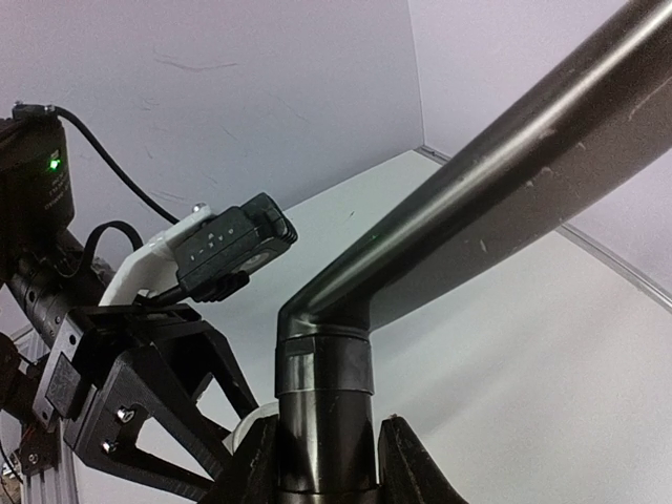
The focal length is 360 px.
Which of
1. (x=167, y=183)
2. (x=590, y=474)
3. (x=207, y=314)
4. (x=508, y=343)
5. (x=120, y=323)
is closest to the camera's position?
(x=120, y=323)

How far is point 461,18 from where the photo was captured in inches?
17.37

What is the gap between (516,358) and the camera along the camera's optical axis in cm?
32.3

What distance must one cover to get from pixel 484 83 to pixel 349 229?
31.3cm

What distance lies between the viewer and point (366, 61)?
0.56 m

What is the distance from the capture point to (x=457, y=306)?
38.9cm

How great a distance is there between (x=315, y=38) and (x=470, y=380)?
1.698ft

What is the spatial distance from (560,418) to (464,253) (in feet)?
1.02

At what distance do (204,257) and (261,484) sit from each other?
9.9cm

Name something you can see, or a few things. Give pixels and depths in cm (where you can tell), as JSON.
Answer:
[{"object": "white fitting", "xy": [249, 425]}, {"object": "spout", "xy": [494, 201], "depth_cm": 5.7}]

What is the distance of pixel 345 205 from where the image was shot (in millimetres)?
577

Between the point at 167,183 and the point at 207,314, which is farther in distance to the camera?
the point at 167,183

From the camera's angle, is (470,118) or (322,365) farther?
(470,118)

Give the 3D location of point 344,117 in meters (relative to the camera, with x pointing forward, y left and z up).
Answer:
(0.601, -0.028, 0.236)

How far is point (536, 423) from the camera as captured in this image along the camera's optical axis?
269 mm

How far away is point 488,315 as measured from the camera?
1.210 feet

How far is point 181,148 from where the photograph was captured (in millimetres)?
490

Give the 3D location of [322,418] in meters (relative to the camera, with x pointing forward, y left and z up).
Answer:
(0.082, 0.001, -0.041)
